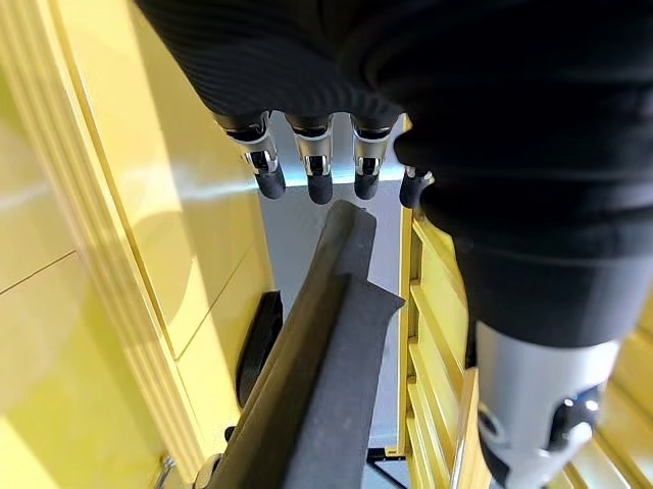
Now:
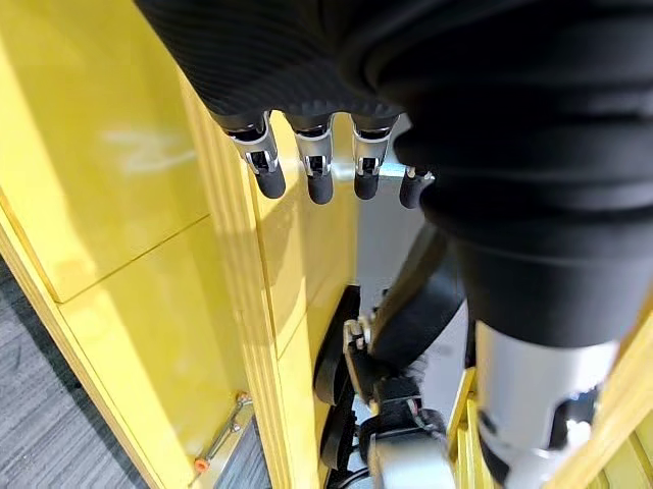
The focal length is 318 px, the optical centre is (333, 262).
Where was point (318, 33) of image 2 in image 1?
on the gripper
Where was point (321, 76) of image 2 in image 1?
on the gripper
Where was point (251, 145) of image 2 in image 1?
on the gripper
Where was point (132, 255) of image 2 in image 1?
out of view
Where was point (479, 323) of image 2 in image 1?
on the gripper
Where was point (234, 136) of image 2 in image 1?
on the gripper
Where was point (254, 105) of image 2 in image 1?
on the gripper
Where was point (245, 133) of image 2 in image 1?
on the gripper
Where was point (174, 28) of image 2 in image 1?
on the gripper
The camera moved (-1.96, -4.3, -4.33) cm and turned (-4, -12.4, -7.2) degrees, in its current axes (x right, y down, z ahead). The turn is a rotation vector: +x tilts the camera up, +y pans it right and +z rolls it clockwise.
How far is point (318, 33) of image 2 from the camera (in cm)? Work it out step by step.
In image 1: it moves with the camera, so can't triangulate
Depth ≈ 6.2 cm
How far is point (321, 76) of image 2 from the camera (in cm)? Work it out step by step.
In image 1: it moves with the camera, so can't triangulate
Depth ≈ 8.0 cm
